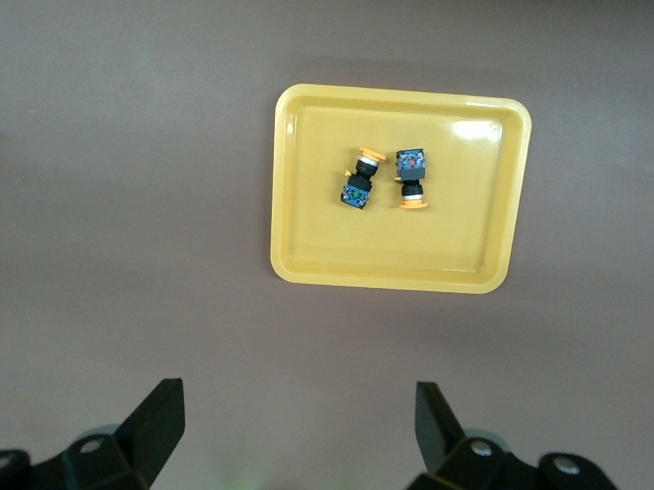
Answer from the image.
the spot at (x=265, y=328) z distance from camera - 59.9 cm
yellow tray pixel - (x=318, y=226)
